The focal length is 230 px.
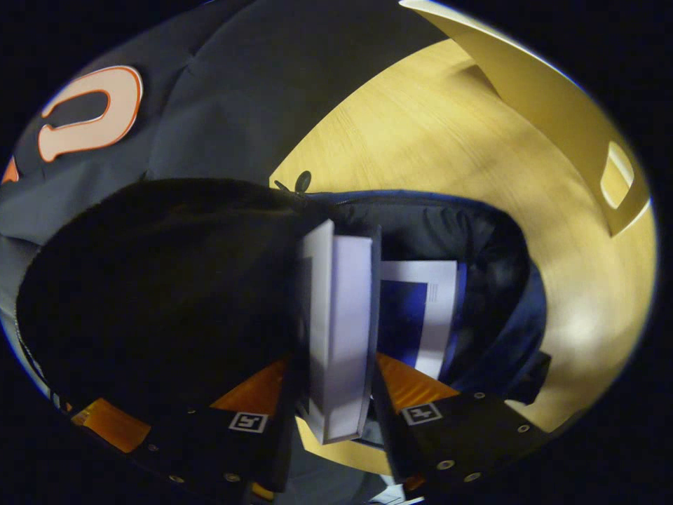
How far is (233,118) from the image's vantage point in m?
0.341

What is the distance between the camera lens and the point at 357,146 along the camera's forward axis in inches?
12.68

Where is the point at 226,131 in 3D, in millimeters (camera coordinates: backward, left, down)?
(-367, 222, -291)

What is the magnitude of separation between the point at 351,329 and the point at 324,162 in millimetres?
367

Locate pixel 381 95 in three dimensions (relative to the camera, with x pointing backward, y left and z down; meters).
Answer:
(-0.288, -0.082, -0.302)

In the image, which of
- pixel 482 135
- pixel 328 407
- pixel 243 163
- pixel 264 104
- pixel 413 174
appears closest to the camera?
pixel 328 407

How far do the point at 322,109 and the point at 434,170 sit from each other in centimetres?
31.7

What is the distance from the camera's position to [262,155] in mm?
474

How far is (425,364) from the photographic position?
158mm

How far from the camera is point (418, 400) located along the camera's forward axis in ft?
0.225

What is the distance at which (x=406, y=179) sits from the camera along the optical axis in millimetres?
250

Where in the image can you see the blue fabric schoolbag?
(499, 308)

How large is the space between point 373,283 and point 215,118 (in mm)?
459

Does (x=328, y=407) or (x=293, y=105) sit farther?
(x=293, y=105)

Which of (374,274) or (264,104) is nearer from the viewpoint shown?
(374,274)

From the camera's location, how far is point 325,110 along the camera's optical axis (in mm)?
389

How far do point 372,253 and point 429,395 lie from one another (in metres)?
0.081

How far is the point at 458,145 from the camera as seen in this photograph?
196mm
